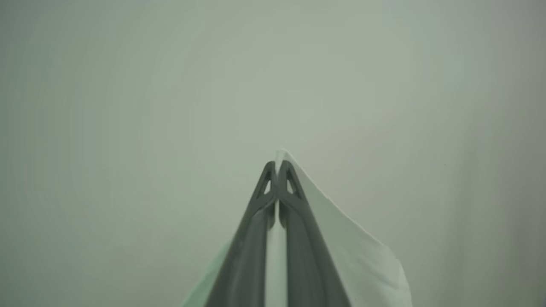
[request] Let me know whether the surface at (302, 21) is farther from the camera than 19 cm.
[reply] Yes
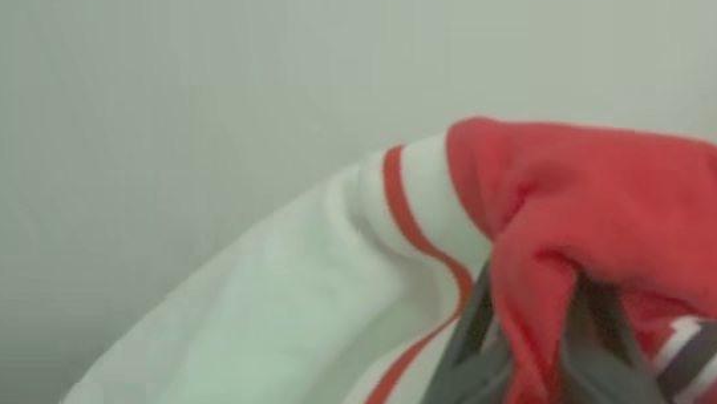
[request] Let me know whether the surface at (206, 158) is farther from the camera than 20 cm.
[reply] Yes
